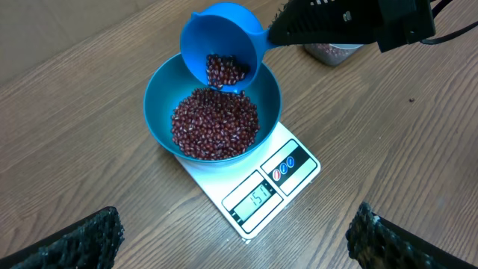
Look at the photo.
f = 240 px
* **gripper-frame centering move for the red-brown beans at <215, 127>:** 0.033 metres left, 0.062 metres down
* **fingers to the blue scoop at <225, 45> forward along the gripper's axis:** 0.192 metres
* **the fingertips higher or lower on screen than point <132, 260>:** higher
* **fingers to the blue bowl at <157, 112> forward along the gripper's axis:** 0.225 metres
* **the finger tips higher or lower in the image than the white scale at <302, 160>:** lower
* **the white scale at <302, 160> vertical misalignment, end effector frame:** 0.115 metres down
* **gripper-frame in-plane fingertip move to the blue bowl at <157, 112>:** 0.107 metres left, 0.040 metres down
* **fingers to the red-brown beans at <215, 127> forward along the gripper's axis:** 0.227 metres
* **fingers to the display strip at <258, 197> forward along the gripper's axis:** 0.187 metres
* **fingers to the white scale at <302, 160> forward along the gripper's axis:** 0.230 metres
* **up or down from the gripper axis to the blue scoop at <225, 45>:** up
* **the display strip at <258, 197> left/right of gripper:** right
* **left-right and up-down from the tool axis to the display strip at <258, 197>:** 0.024 metres right, 0.148 metres down
